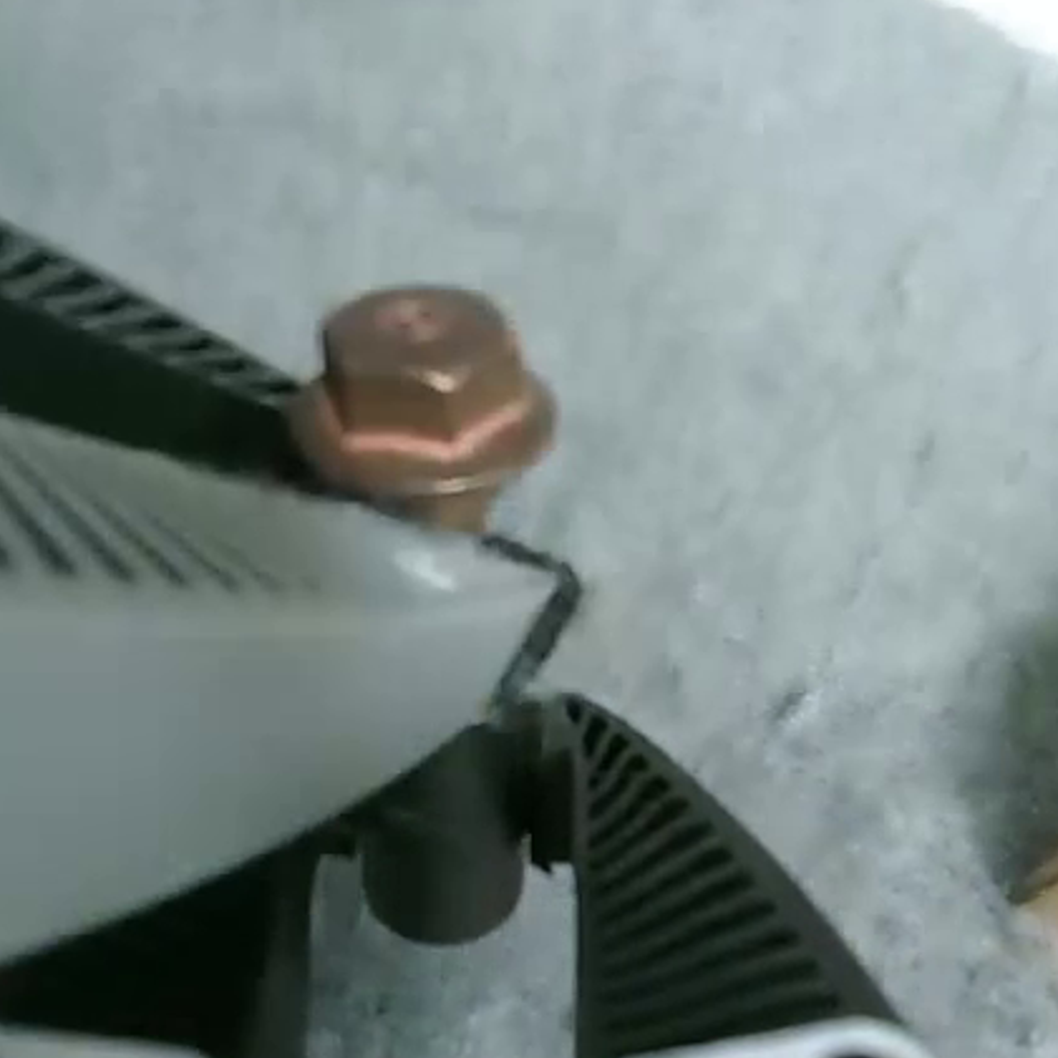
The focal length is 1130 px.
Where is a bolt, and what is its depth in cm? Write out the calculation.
Position in the image: (426, 414)
Endpoints: (324, 358), (545, 443)
Apparent size = √((545 - 324)² + (443 - 358)²) = 237 px
Actual size ≈ 2.0 cm
Distance from the camera = focal length · actual size / apparent size = 1130 · 2.0 / 237 = 9.5 cm
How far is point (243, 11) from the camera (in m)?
0.343
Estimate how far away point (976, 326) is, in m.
0.318
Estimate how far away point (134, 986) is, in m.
0.078
